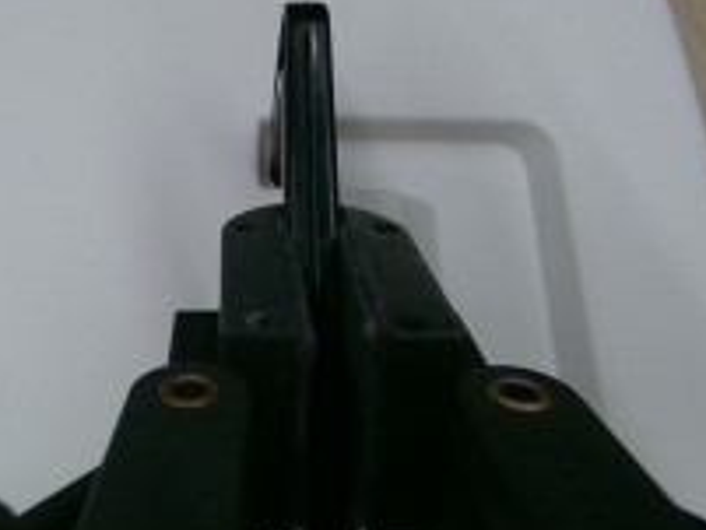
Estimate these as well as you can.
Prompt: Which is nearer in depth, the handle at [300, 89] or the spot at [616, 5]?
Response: The handle at [300, 89].

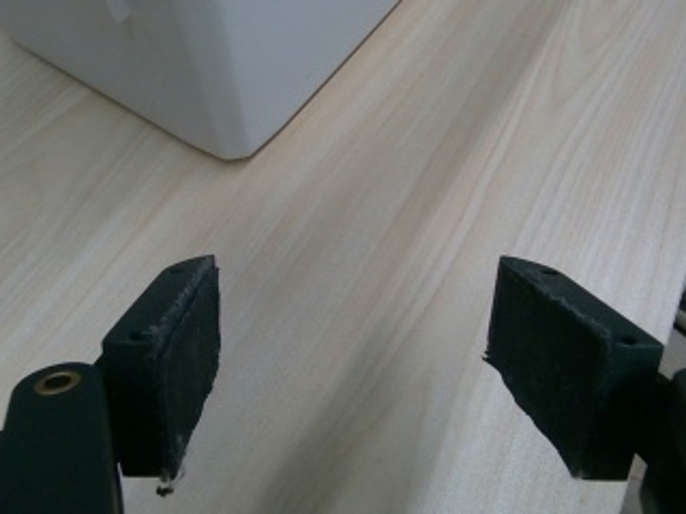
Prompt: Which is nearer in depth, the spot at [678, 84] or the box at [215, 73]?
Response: The box at [215, 73].

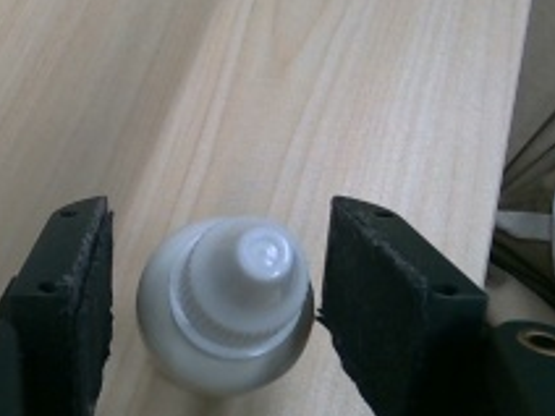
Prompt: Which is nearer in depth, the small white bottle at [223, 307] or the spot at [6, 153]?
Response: The small white bottle at [223, 307].

